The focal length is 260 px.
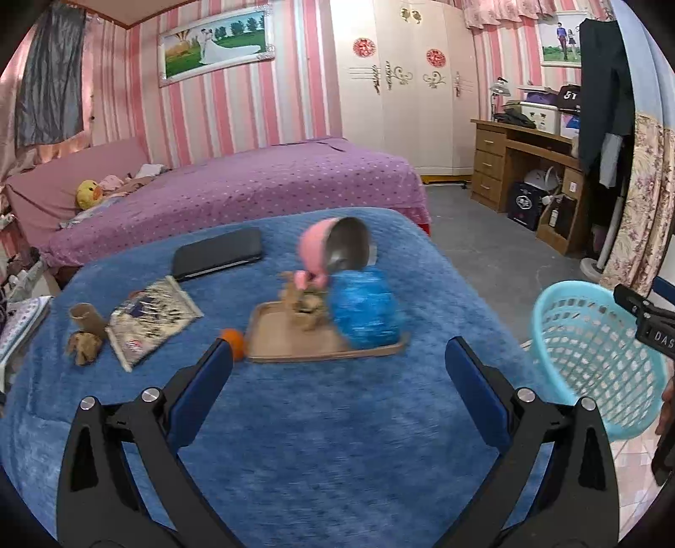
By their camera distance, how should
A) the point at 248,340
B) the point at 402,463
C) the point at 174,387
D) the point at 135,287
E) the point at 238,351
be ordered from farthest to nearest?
the point at 135,287, the point at 248,340, the point at 238,351, the point at 402,463, the point at 174,387

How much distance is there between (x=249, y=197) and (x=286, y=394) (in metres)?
0.874

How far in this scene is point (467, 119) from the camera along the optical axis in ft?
7.221

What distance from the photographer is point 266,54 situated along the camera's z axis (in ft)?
6.539

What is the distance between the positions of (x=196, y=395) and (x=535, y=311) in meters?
0.314

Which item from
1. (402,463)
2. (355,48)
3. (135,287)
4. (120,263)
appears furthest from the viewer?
(355,48)

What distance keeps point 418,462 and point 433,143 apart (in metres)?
2.743

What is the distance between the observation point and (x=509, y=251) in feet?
4.260

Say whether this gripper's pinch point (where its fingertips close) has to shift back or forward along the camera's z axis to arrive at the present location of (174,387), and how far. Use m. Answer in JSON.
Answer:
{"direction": "back", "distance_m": 0.063}

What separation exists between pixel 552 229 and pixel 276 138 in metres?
2.713

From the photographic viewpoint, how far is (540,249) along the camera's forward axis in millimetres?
1278

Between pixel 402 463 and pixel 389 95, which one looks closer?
pixel 402 463

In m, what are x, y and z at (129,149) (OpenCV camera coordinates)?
(-2.220, -1.277, 1.898)

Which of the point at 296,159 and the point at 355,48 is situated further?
the point at 355,48

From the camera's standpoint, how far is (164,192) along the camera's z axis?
109.5cm

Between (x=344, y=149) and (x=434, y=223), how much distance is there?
773mm

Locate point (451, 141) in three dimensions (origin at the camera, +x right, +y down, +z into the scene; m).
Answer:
(1.198, -1.333, 2.306)

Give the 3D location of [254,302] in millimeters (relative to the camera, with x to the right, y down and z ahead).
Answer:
(-96, 39, 293)

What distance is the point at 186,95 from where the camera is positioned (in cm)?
202.1

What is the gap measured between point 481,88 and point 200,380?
3242mm

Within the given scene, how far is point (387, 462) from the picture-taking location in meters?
0.137

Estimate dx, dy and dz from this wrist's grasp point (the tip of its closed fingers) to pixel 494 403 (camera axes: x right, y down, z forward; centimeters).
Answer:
(4.9, 0.7, -6.9)

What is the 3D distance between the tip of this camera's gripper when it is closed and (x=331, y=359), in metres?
0.098

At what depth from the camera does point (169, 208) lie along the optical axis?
2.917 ft

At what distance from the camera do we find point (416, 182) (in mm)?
1013

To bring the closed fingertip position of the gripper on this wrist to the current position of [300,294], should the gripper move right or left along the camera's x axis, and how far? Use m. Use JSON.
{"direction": "left", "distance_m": 0.033}

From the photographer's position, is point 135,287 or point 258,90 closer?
point 135,287
